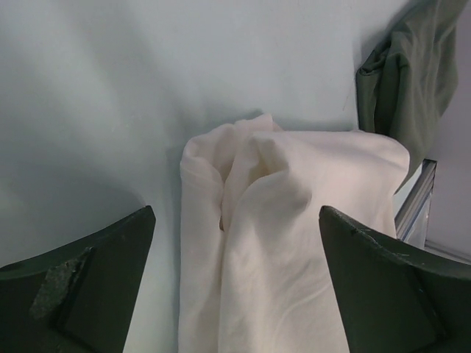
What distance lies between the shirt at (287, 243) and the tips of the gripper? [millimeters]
About 38 mm from the shirt at (287, 243).
